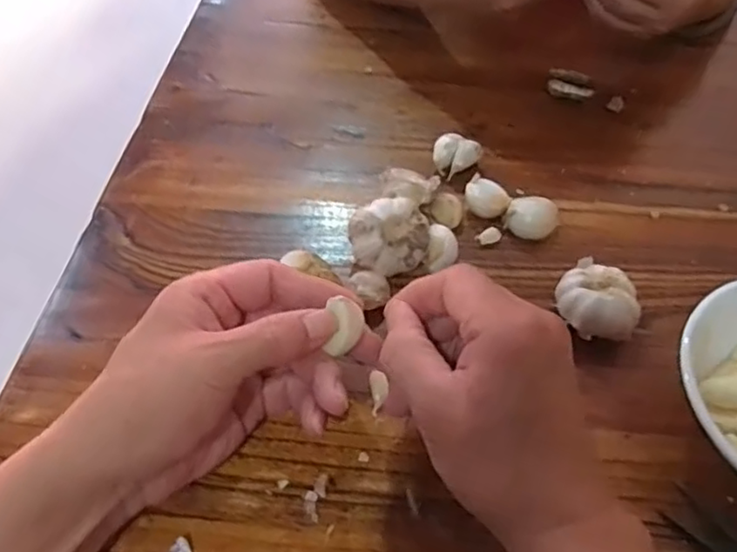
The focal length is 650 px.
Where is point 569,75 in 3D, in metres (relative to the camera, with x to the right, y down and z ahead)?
(0.172, -0.172, 0.557)

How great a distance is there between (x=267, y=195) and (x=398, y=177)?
9.6 centimetres

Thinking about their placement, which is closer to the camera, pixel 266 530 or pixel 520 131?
pixel 266 530

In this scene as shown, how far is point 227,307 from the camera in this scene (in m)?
0.329

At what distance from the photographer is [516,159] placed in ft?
1.645

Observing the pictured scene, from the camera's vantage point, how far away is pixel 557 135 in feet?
1.719

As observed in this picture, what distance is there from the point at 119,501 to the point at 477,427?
164 mm

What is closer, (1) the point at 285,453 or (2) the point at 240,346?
(2) the point at 240,346

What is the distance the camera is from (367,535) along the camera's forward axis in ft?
1.059

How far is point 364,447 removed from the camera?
35.3cm

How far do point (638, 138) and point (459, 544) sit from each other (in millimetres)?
361

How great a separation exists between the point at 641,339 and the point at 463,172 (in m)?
0.169

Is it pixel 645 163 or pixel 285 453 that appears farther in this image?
pixel 645 163

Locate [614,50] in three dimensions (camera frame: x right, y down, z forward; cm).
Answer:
(23.2, -21.3, 61.2)

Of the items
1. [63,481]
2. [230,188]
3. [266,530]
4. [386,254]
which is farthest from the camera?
[230,188]

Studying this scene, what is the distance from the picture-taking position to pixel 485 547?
0.320 meters

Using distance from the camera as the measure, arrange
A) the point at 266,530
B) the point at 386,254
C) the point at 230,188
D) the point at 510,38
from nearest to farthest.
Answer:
the point at 266,530 → the point at 386,254 → the point at 230,188 → the point at 510,38

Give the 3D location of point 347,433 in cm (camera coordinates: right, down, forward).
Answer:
(-1.2, 8.7, 35.9)

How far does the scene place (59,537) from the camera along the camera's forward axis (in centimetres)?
27.6

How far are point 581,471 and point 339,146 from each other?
317 millimetres

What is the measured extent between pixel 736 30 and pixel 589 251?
38.7 cm

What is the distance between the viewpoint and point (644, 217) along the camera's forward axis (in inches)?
18.15

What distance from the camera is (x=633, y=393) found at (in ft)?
1.255
